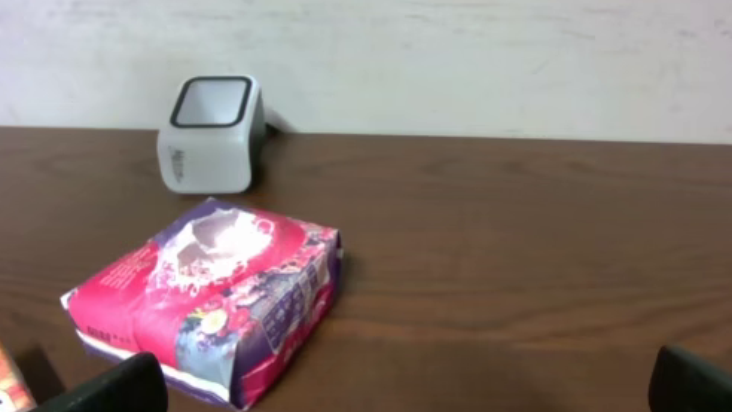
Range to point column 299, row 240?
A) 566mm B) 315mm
B) 315mm
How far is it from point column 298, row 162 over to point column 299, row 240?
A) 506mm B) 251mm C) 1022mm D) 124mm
B) 251mm
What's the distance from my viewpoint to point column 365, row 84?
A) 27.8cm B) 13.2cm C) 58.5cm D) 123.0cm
C) 58.5cm
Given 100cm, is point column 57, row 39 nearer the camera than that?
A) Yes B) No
A) Yes
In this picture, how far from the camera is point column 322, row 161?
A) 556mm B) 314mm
A) 556mm
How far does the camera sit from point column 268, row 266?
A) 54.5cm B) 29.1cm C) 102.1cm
B) 29.1cm
